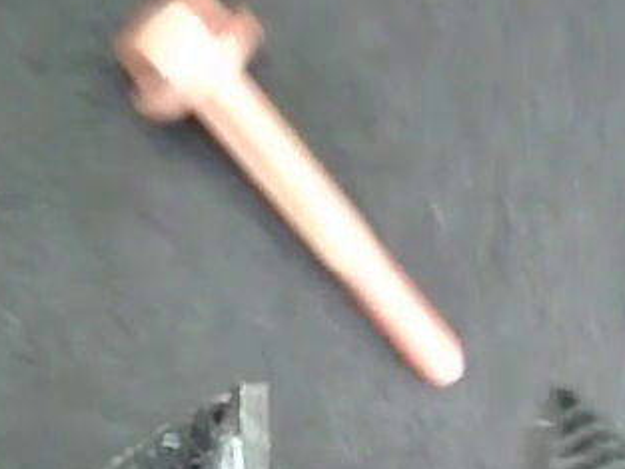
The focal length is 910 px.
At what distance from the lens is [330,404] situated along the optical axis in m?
0.147

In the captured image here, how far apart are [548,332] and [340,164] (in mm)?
44

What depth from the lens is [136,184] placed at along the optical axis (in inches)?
5.32

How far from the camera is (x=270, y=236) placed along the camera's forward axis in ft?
0.455

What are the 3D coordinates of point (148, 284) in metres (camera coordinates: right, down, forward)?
(-0.025, 0.008, 0.139)

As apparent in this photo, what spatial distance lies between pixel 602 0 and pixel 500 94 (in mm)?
19

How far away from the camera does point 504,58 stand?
0.133 metres

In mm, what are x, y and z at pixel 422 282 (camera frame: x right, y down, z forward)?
(17, 8, 142)

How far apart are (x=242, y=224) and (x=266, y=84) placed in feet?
0.069

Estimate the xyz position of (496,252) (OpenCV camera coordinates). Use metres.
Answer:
(0.029, 0.003, 0.141)

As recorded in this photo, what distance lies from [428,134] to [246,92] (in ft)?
0.091

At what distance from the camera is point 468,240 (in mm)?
141

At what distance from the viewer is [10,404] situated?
14.3cm

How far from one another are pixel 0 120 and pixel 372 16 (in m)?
0.055

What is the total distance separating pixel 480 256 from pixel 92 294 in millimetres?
60

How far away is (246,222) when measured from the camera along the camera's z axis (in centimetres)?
13.8

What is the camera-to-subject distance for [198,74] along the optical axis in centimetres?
12.6

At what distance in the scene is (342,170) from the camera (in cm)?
13.6
